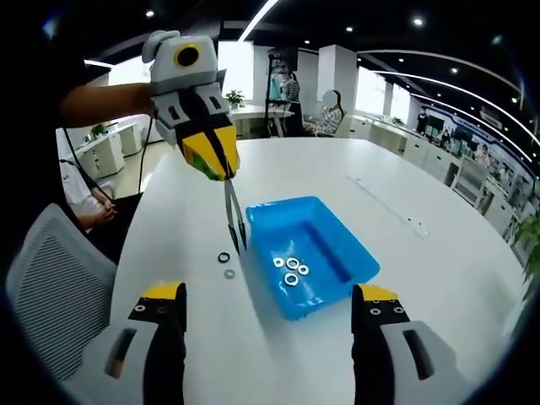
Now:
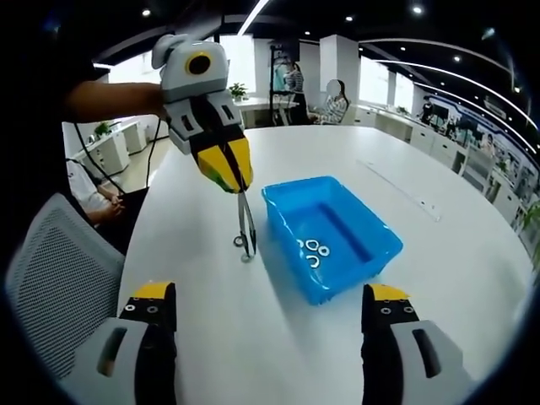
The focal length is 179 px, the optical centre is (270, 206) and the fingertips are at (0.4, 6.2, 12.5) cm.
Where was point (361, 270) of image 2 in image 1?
[340, 289]
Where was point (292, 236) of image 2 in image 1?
[272, 255]
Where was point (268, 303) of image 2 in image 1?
[249, 319]
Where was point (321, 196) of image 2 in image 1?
[305, 215]
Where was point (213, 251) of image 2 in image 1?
[198, 266]
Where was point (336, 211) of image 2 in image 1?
[319, 230]
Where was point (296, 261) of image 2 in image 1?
[274, 282]
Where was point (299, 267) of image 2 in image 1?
[277, 287]
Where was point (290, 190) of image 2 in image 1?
[274, 210]
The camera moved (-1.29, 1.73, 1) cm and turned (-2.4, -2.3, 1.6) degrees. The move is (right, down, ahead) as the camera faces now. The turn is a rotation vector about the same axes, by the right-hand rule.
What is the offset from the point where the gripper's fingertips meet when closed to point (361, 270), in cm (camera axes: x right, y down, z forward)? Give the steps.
In image 1: (340, 289)
Lens distortion: too large to triangulate
Depth by eye ≈ 14.3 cm
Right of the camera ≈ 8.4 cm
Down from the camera ≈ 5.9 cm
Offset = (right, down, depth) − fingertips = (8.4, 5.9, 14.3) − (0.4, 6.2, 12.5) = (8.0, -0.3, 1.8) cm
If I closed now, would that point be between the fingertips? no
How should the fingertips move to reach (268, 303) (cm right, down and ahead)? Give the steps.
In image 1: (249, 319)
Lens distortion: too large to triangulate
Depth by eye ≈ 17.0 cm
Right of the camera ≈ -0.2 cm
Down from the camera ≈ 10.2 cm
Offset = (right, down, depth) − fingertips = (-0.2, 10.2, 17.0) − (0.4, 6.2, 12.5) = (-0.6, 4.0, 4.5) cm
If I closed now, would that point be between the fingertips? no
